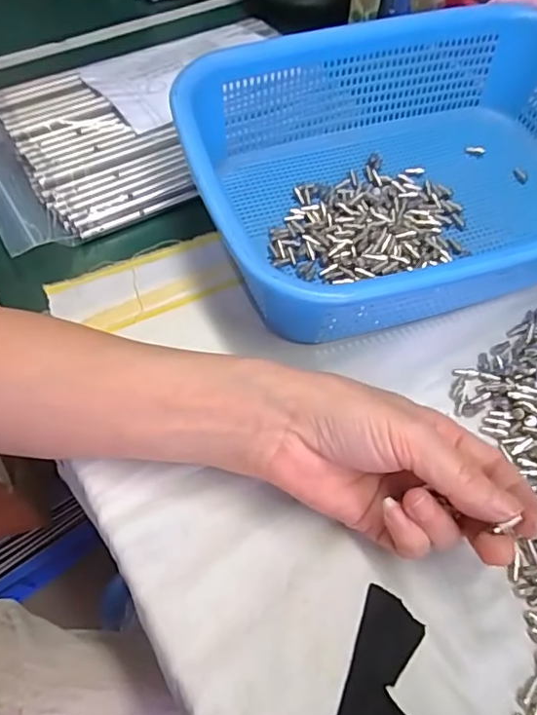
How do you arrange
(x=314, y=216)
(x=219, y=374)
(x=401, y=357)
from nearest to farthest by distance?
(x=219, y=374) < (x=401, y=357) < (x=314, y=216)

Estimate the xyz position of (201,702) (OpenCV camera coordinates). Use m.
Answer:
(-0.028, 0.143, 0.217)

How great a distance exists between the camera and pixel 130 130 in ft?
1.333

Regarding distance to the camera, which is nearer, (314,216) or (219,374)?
(219,374)

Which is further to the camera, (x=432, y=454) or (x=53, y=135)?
(x=53, y=135)

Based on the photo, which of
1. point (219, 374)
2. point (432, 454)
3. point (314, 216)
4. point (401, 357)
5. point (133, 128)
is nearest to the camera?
point (432, 454)

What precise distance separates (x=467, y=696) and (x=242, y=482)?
13.4cm

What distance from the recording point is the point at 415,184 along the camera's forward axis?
39.0 centimetres

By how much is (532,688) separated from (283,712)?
0.105 metres

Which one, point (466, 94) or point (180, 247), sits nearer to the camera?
point (180, 247)

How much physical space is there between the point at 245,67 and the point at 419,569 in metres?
0.314

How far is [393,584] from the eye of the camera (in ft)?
0.801

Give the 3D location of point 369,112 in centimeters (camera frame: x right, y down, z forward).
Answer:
(7.5, -18.0, 41.4)

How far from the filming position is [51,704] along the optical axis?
37.6 centimetres

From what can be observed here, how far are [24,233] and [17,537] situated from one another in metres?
0.709

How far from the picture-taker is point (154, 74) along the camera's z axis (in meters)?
0.443

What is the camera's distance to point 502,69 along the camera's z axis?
1.347 ft

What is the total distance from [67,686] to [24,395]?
26.9 cm

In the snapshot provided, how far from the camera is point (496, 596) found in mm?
243

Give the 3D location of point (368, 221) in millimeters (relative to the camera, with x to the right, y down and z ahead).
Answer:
(66, -89, 364)

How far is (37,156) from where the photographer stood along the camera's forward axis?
1.284 ft

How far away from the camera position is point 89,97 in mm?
425

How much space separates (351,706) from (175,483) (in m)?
0.126
